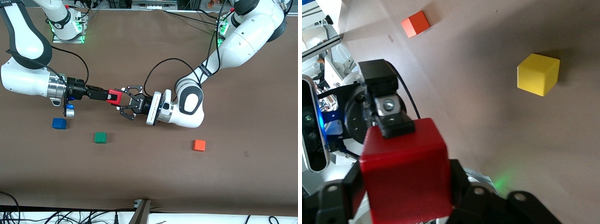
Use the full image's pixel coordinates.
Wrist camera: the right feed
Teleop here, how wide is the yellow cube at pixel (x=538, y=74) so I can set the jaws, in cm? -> 7
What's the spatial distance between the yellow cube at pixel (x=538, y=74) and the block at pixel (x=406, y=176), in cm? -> 29
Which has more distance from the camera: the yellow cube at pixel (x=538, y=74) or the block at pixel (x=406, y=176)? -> yellow cube
